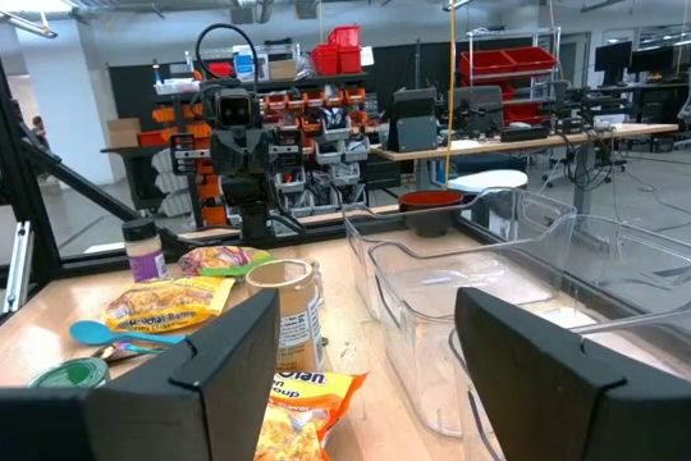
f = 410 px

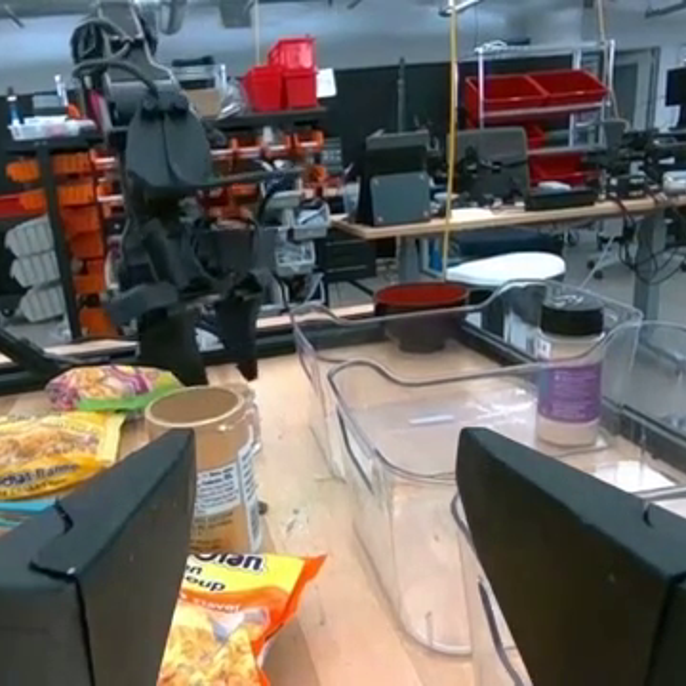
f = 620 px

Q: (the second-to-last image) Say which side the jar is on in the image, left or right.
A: left
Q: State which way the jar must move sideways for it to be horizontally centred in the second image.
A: left
